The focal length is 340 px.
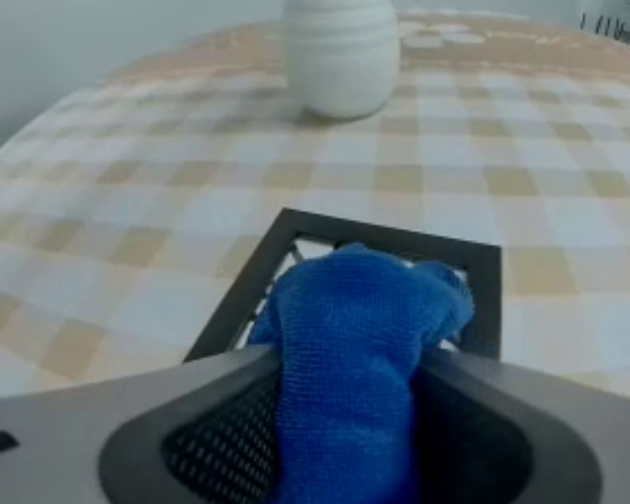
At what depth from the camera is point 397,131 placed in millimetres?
240

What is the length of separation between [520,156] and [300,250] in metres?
0.166

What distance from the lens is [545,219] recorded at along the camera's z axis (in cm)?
16.2

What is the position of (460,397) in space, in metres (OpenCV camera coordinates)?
(0.034, 0.036, 0.076)

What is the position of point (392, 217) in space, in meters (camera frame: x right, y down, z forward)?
(0.042, -0.018, 0.181)

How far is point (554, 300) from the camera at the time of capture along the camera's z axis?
13.1cm

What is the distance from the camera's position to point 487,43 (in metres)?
0.384

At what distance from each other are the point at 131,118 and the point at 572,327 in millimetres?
405

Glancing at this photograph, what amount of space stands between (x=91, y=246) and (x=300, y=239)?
0.135 metres

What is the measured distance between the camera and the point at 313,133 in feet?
0.829

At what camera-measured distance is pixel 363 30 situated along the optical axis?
20.2cm

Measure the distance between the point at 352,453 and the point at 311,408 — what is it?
0.049 ft

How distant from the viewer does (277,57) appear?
16.18 inches

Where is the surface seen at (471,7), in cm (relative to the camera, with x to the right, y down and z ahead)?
(66.9, -104.8, 112.9)

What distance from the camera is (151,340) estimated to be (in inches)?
5.90

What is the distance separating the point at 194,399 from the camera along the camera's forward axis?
81mm

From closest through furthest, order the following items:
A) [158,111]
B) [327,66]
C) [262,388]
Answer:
[262,388]
[327,66]
[158,111]

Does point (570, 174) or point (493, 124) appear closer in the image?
point (570, 174)

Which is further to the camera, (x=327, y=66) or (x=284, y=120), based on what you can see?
(x=284, y=120)

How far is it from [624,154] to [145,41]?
1.221m

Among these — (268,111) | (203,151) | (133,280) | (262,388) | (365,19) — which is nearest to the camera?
(262,388)

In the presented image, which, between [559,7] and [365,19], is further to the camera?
[559,7]

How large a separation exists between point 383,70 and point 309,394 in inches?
9.17
